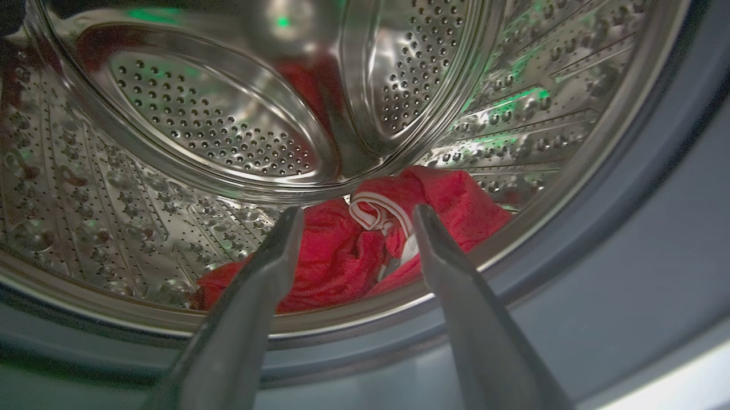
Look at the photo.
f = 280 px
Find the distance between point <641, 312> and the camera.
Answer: Roughly 4.9 inches.
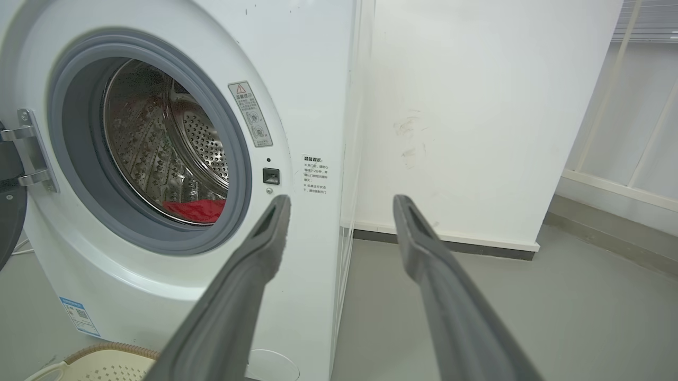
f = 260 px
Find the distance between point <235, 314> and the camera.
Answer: Roughly 2.6 inches.
